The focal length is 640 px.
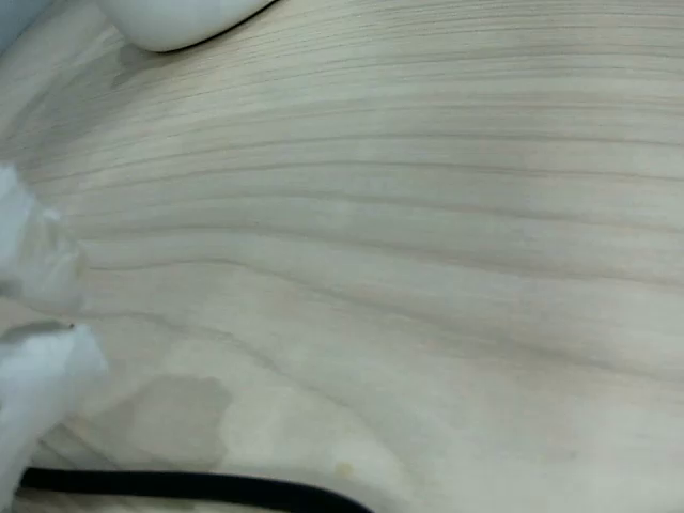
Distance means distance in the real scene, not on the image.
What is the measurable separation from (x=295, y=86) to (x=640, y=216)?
84 millimetres

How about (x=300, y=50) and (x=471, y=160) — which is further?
(x=300, y=50)

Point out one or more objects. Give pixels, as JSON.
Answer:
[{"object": "black cable", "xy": [193, 488]}]

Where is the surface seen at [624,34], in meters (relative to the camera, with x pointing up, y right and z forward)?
(0.046, 0.049, 0.106)

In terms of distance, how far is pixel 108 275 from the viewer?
122mm

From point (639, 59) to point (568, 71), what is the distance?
0.57 inches

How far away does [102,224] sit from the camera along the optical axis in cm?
13.5

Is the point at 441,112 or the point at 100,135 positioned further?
the point at 100,135

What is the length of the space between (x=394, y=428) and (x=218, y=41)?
13.8 cm

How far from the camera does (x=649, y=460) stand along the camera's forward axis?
2.44 inches

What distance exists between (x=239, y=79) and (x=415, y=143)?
63 millimetres

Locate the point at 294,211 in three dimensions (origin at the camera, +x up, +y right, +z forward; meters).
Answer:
(0.010, -0.013, 0.110)

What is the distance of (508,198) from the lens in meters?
0.093

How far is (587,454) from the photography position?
0.216 ft

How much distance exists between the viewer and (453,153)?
0.340 feet

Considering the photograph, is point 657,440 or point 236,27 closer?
point 657,440

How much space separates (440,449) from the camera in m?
0.074

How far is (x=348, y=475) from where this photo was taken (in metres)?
0.076
